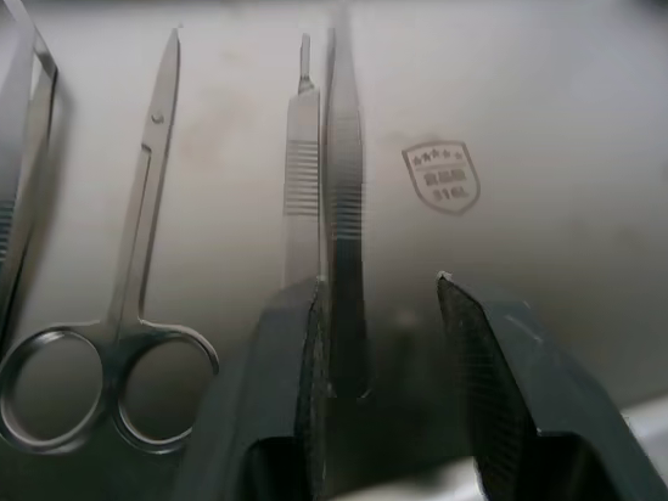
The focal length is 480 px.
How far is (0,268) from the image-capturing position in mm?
107

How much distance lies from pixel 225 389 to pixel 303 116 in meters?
0.091

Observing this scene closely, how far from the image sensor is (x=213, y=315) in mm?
110

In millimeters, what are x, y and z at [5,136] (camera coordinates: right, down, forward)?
(-84, -29, 120)

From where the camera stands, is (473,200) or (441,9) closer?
(473,200)

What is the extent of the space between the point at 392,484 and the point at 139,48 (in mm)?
136

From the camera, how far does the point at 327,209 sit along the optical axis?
12.4 centimetres

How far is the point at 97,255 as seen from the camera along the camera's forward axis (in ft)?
0.377

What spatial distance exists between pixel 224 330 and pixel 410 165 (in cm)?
6.9

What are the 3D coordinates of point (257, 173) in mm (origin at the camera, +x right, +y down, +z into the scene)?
(-21, -21, 129)

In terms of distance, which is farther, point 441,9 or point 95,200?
point 441,9

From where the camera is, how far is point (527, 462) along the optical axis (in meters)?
0.063

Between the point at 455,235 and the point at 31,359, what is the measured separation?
0.343 ft

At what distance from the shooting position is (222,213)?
124 mm

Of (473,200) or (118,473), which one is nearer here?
(118,473)

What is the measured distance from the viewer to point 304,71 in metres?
0.143

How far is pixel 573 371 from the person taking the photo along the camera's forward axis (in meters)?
0.067

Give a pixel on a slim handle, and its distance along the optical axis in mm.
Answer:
(299,168), 129 mm
